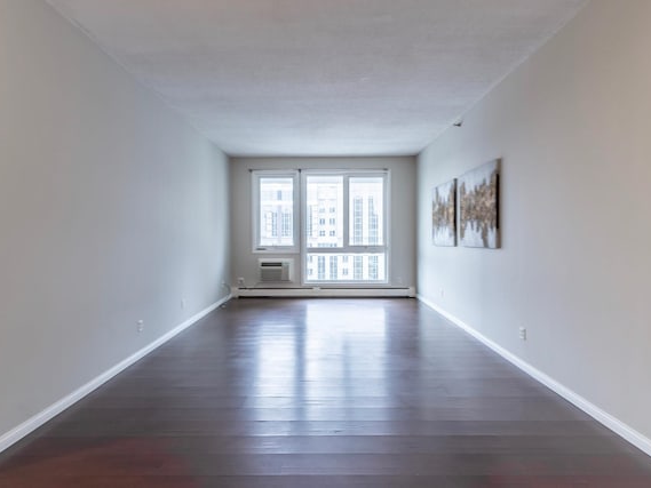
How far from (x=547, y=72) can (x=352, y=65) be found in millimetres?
1531

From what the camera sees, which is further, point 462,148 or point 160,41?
point 462,148

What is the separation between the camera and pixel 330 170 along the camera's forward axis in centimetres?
765

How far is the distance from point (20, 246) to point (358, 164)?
6.08 metres

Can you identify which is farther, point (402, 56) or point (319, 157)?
point (319, 157)

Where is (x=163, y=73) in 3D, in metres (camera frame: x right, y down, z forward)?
(-1.48, -1.55, 3.59)

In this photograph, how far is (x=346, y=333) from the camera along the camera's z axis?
4795 millimetres

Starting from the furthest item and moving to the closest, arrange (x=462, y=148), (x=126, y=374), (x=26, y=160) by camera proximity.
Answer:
(x=462, y=148), (x=126, y=374), (x=26, y=160)

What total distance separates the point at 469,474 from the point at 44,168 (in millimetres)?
3002

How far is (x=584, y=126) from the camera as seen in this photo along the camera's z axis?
106 inches

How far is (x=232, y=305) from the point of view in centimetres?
671

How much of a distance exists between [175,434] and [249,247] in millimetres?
5418

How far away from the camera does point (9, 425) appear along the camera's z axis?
219 centimetres

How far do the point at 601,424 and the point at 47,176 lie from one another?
12.4 feet

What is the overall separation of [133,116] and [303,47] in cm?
173

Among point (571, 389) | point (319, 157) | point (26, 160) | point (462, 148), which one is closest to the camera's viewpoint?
point (26, 160)

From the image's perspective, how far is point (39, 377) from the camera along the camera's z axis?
2.42m

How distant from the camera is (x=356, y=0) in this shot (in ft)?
8.31

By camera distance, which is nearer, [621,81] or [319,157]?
[621,81]

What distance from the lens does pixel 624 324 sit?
233cm

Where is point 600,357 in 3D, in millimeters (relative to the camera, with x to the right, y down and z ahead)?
(1714, 708, 2525)

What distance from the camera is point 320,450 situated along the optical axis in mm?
2191

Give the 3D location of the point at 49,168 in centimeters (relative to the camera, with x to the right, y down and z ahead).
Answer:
(-177, -48, 253)
